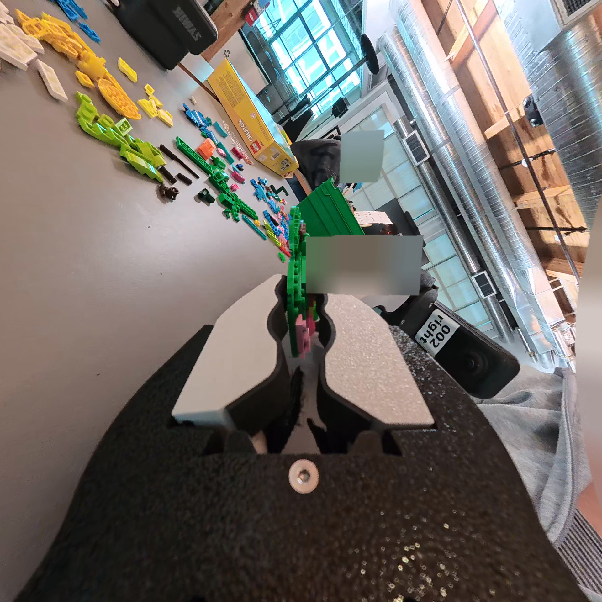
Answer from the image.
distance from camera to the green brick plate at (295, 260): 0.139 metres
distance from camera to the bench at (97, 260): 0.132 metres
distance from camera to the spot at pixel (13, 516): 0.072 metres
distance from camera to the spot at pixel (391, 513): 0.045 metres
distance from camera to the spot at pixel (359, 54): 4.405 metres
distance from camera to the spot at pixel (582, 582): 0.161 metres
